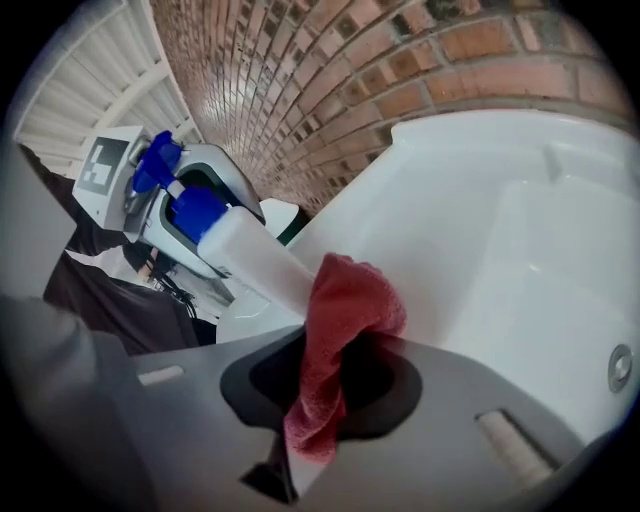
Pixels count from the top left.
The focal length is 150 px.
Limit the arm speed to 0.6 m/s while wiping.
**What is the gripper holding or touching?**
A pinkish-red cloth

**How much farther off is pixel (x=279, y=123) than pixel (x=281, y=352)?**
462 millimetres

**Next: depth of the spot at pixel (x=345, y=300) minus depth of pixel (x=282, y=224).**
-1210 millimetres

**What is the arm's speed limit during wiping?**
0.6 m/s

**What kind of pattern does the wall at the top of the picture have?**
Reddish-brown brickwork

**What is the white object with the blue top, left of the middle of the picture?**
It is a white plastic bottle with a blue spray or pump top.

